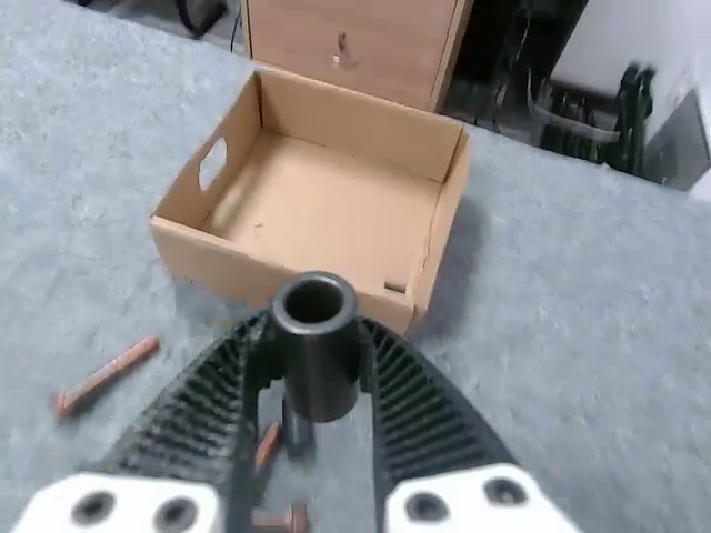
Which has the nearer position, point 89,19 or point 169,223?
point 169,223

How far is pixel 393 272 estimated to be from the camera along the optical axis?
15.84 inches

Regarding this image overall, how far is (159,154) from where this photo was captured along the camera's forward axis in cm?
45.5

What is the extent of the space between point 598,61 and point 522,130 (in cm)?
26.9

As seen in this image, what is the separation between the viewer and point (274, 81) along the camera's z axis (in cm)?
42.0

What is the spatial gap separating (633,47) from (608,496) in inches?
56.21

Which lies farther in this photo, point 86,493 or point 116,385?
point 116,385

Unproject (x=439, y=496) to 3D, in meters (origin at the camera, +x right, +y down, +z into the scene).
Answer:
(0.014, 0.036, 0.077)

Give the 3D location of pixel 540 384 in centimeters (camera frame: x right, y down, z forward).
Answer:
(13.7, 9.0, 36.2)

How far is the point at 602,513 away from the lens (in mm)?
317

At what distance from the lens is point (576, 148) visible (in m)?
1.511

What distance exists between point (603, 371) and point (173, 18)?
5.623 ft

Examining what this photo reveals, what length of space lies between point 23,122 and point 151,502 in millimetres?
500

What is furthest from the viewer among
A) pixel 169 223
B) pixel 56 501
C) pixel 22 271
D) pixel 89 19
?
pixel 89 19

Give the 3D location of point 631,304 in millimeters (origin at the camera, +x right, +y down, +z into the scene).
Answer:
(228, 36, 408)

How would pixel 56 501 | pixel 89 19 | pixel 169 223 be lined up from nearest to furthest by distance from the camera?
pixel 56 501 → pixel 169 223 → pixel 89 19

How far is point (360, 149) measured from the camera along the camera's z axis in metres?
0.453

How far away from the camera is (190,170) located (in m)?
0.365

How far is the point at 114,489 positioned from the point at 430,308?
12.99 inches

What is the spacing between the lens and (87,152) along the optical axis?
0.449m

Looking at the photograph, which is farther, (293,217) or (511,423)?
(293,217)

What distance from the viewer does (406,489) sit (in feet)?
0.255

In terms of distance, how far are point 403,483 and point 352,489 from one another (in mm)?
252
